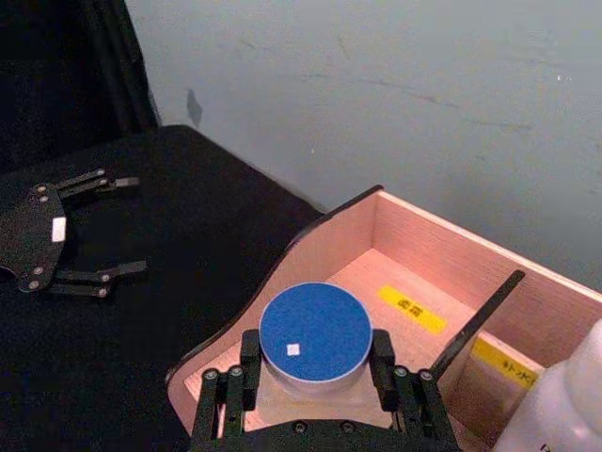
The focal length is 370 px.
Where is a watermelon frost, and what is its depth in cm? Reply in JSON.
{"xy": [564, 406], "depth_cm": 11.9}
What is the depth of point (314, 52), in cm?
38.7
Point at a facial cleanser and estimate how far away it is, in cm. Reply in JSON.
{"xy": [315, 330], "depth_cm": 14.8}
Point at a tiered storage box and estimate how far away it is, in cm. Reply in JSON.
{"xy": [423, 236], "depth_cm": 25.6}
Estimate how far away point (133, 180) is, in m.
0.296
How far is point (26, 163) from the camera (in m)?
0.771
